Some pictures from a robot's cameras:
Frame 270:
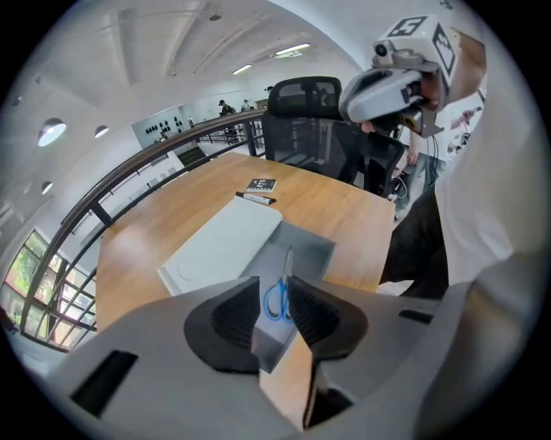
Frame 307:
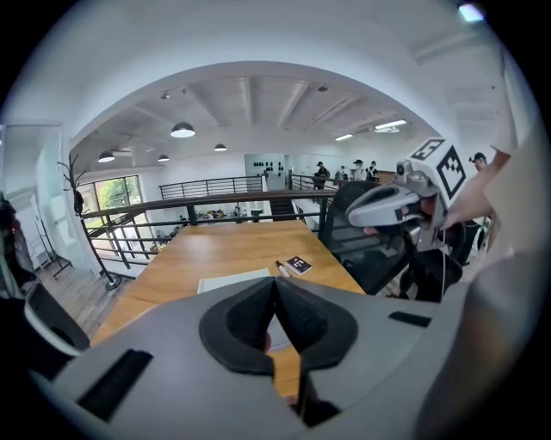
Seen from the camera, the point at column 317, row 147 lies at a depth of 648.5 centimeters.
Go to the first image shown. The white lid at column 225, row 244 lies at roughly 23.9 centimeters from the camera.
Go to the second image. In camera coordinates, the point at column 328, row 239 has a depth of 75.9 centimeters.
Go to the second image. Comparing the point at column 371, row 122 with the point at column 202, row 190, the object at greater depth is the point at column 202, row 190.
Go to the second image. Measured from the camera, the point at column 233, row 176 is 635.7 centimeters away.
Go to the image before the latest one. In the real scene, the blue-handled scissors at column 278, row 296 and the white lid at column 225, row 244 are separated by 14.2 centimeters, point to point.
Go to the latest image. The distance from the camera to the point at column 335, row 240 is 70.1 centimeters.
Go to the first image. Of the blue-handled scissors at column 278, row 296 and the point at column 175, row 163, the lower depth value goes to the blue-handled scissors at column 278, row 296.
